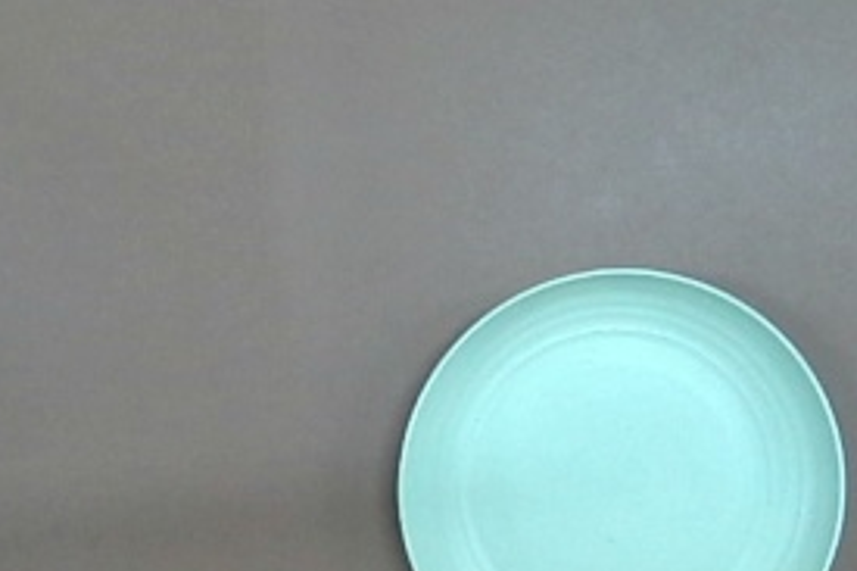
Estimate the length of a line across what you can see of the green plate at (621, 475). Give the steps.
Real size ~ 22.6 cm
Opposite edges: (400, 489), (842, 489)
Size in the image = 842 - 400 = 442 px
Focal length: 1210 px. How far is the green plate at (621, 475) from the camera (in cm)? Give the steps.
Depth = focal length * real size / size in the image = 1210 * 22.6 / 442 = 61.9 cm
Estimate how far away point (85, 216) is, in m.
0.645
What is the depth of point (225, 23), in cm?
62.7
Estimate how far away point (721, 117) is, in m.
0.612
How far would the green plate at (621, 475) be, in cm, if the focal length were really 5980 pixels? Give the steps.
Depth = focal length * real size / size in the image = 5980 * 22.6 / 442 = 305.8 cm
